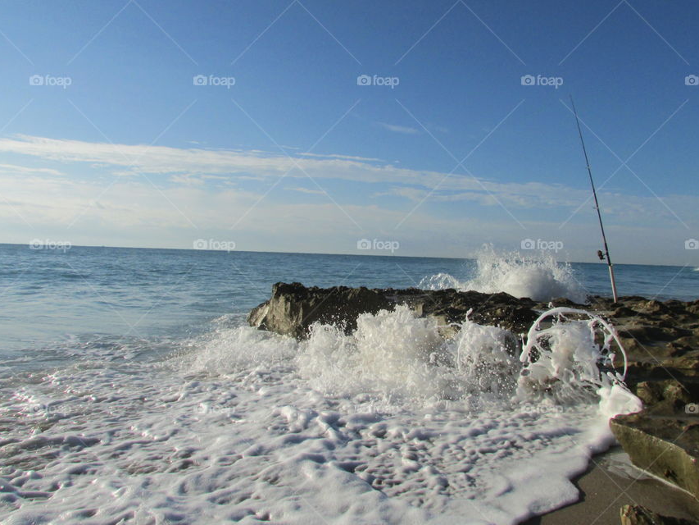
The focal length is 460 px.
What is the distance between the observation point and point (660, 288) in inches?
1140

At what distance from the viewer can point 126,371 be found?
24.0 feet

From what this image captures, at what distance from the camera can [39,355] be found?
8.04 meters

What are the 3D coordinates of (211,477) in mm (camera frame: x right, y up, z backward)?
(-1118, -1736, -3753)

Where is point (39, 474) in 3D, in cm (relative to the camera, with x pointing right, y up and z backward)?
(-254, -174, -385)

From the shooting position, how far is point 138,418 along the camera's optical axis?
17.0ft

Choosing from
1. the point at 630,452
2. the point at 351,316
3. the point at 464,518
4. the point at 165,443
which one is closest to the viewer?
the point at 464,518

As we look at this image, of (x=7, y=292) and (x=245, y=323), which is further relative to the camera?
(x=7, y=292)

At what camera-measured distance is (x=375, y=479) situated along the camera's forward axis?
3.67 m

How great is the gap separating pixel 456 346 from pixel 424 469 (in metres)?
2.91

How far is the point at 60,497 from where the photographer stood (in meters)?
3.49

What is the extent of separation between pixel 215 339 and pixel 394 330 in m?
4.74

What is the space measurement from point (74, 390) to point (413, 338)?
4637 millimetres

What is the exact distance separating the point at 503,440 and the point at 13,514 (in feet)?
13.0

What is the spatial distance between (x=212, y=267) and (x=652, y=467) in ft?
129

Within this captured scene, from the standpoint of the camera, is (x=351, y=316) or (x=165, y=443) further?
(x=351, y=316)

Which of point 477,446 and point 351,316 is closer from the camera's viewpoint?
point 477,446

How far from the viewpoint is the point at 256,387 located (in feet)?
21.2

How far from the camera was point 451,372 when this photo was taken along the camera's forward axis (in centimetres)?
603

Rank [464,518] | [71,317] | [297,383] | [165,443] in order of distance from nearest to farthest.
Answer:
[464,518], [165,443], [297,383], [71,317]

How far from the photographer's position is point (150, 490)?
353 centimetres

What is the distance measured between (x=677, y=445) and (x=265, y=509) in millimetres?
3060

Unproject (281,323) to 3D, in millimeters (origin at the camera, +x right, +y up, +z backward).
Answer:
(-1496, -1355, -10210)
